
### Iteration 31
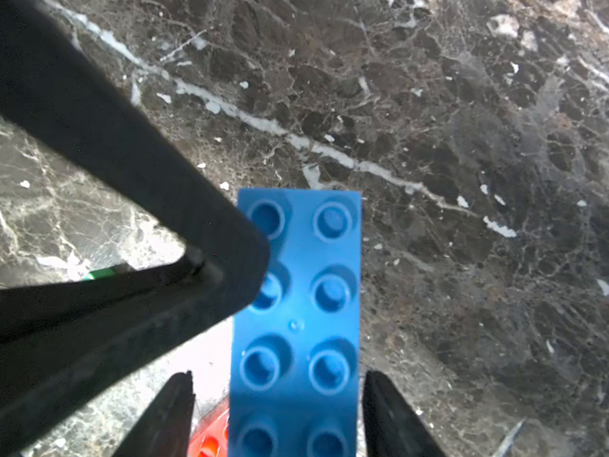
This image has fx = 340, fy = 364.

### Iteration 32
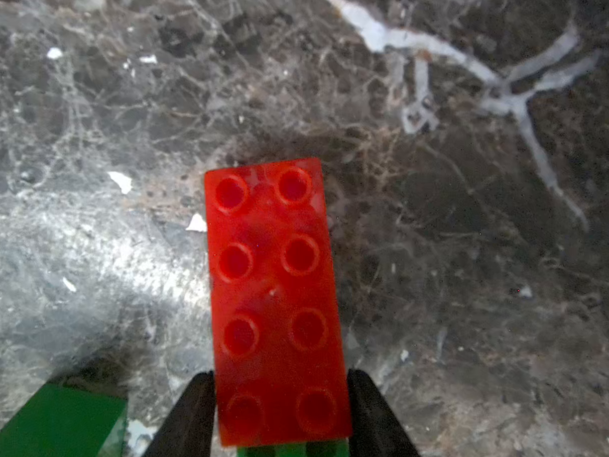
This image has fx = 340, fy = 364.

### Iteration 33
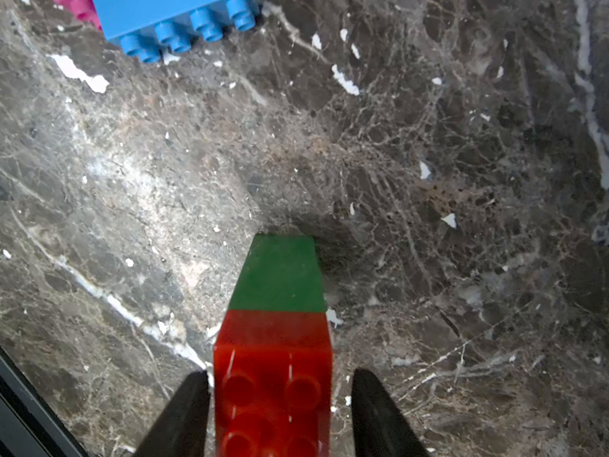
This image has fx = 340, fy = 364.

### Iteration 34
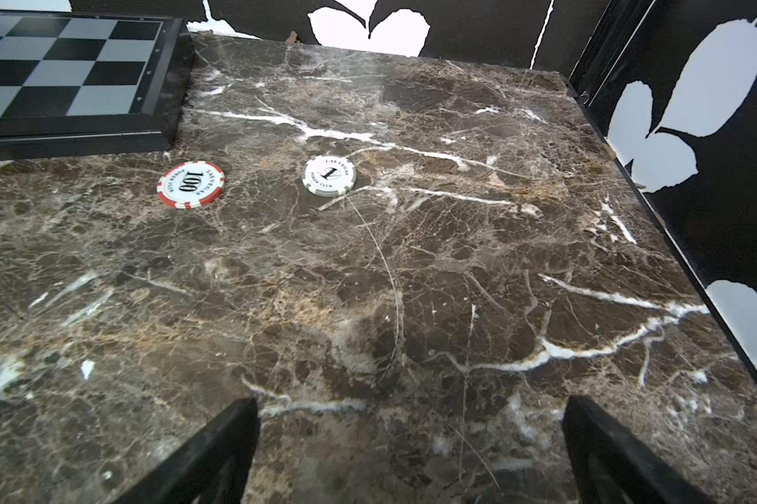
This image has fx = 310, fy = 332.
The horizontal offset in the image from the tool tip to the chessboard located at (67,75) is 0.24m to the left.
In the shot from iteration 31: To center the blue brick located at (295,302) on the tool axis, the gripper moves 0.00m to the right and 0.03m up.
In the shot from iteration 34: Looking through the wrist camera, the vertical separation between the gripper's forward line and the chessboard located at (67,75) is 0.09m up.
